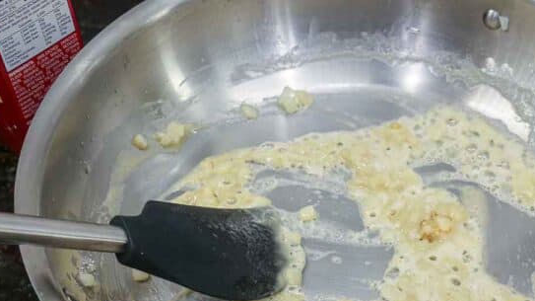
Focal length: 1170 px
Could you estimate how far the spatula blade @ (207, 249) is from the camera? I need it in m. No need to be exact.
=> 0.58 m
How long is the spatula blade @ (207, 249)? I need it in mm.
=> 90 mm
